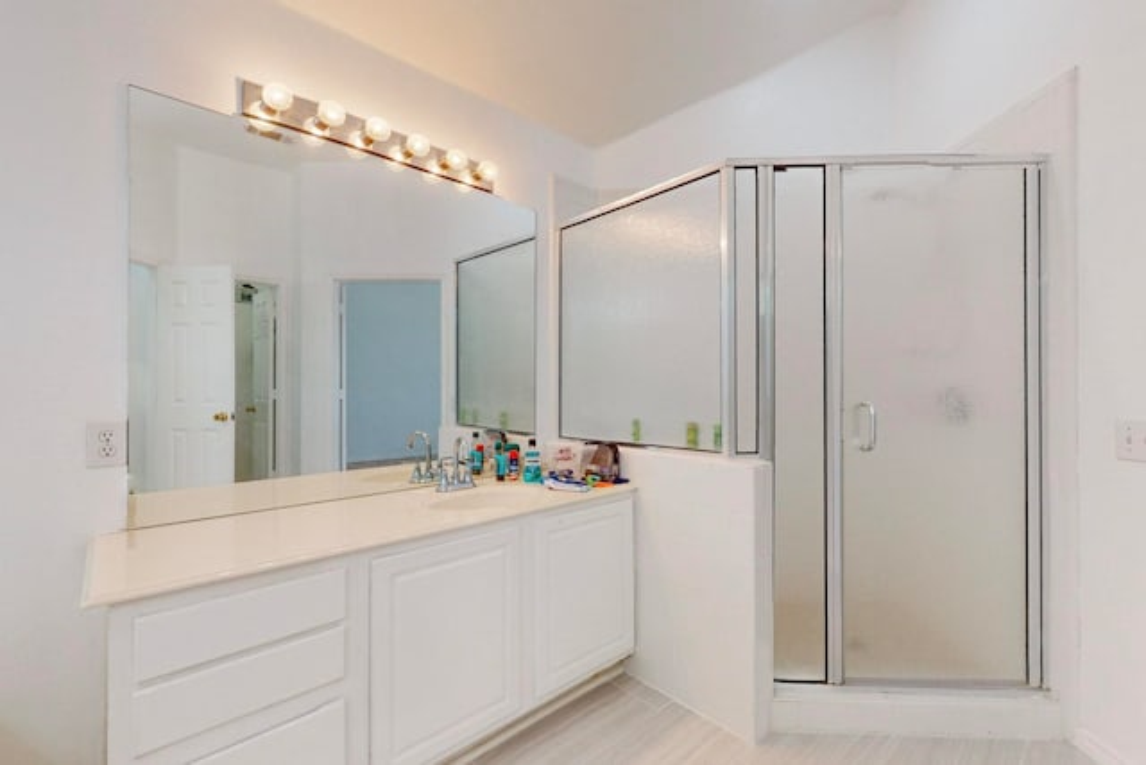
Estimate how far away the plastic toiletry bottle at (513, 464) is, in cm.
251.6
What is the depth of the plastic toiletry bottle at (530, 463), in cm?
239.5
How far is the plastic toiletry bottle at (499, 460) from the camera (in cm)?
245.1
